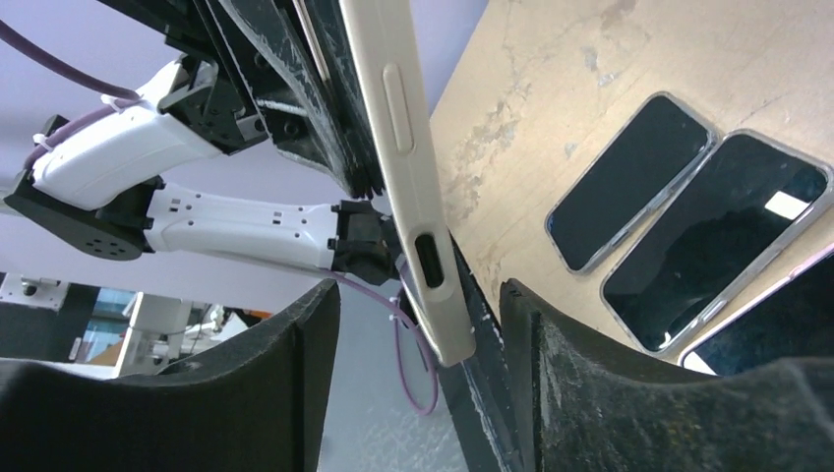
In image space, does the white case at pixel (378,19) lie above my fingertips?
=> Yes.
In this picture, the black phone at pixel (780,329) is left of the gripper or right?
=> Hmm, right.
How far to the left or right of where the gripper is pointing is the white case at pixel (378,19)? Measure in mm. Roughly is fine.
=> 6 mm to the left, roughly.
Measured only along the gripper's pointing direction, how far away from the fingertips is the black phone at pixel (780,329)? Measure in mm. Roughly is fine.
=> Looks like 24 mm.
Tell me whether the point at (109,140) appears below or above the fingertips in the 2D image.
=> The point at (109,140) appears above the fingertips in the 2D image.
